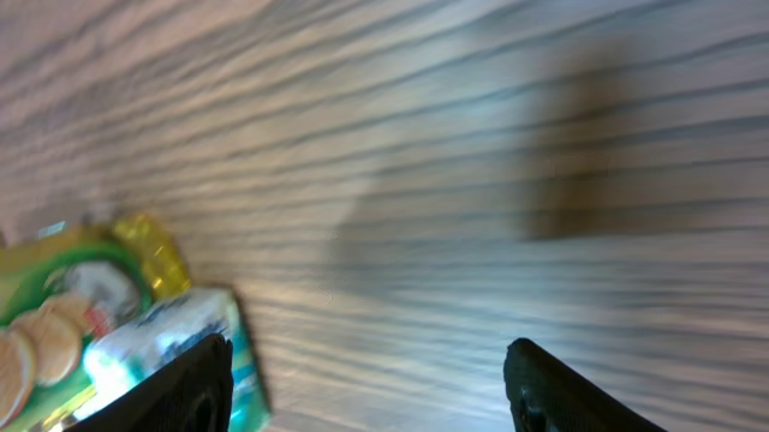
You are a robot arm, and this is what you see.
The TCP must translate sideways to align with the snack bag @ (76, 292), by 11.0 cm to the left.
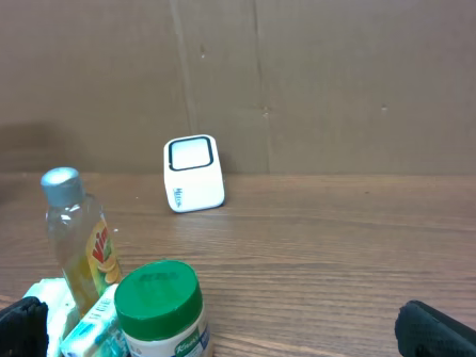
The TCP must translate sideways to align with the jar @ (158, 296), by 5.7 cm to the left.
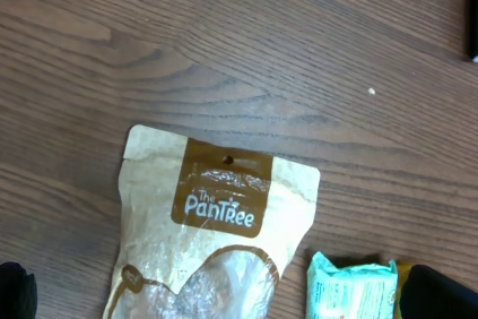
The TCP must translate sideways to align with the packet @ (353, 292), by 11.6 cm to the right.
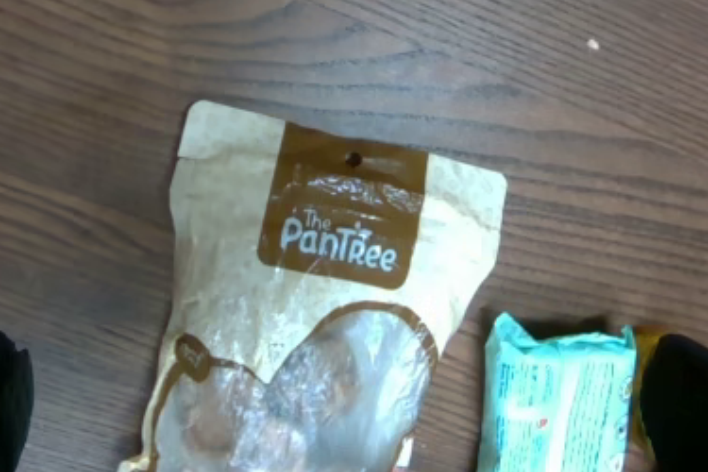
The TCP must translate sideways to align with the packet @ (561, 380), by 11.6 cm to the right.
